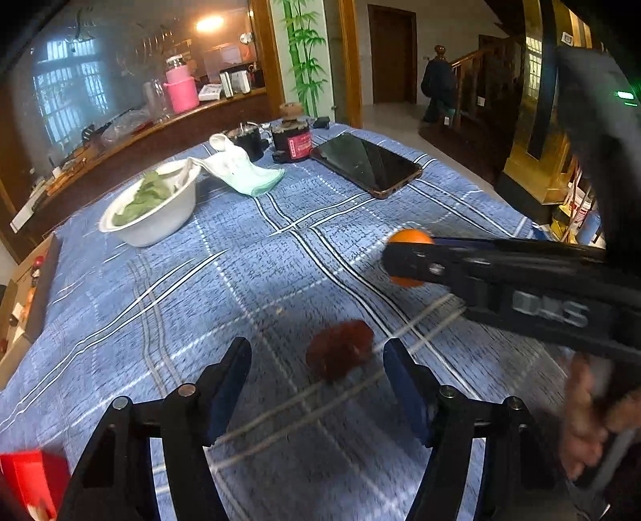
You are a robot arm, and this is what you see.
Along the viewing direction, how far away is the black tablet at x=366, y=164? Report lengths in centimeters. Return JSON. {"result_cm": 28.5}
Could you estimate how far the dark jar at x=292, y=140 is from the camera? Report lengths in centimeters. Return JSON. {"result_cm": 31.7}
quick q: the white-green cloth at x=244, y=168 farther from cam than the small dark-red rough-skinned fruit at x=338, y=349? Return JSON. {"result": true}
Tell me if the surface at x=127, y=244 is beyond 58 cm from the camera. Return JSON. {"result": false}
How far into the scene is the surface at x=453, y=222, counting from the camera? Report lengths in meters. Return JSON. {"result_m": 0.213}
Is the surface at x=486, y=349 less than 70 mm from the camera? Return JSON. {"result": false}
